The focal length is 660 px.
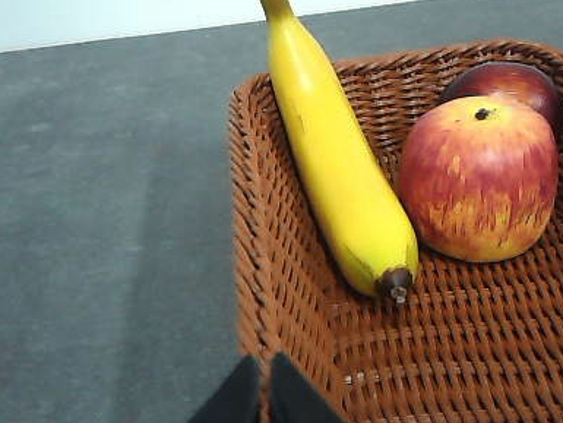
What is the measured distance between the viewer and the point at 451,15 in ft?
2.15

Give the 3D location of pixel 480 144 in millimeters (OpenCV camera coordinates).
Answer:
(84, -29, 284)

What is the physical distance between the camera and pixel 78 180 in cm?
43.9

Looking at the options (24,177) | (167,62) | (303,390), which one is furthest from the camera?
(167,62)

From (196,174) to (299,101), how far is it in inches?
4.29

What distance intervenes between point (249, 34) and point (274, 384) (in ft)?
1.99

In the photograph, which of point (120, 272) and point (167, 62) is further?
point (167, 62)

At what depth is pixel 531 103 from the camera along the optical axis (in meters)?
0.33

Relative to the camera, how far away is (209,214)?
390 millimetres

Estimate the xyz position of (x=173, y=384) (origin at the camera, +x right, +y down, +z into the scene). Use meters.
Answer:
(-0.046, 0.073, 0.279)

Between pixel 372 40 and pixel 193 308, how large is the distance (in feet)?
1.27

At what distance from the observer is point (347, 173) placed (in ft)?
1.02

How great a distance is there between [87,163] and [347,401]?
0.928 ft

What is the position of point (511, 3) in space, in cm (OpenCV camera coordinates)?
(22.7, -20.6, 66.8)

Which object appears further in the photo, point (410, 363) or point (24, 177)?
point (24, 177)

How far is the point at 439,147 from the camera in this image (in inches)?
11.48

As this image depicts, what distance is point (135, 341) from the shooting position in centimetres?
30.4

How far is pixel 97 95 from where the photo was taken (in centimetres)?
57.4

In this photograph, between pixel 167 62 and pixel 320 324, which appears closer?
pixel 320 324

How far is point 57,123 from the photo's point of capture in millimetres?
526

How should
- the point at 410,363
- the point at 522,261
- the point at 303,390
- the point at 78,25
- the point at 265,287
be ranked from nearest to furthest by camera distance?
the point at 303,390
the point at 265,287
the point at 410,363
the point at 522,261
the point at 78,25

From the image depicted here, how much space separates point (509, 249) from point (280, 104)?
0.14 metres

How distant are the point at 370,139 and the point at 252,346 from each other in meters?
0.23
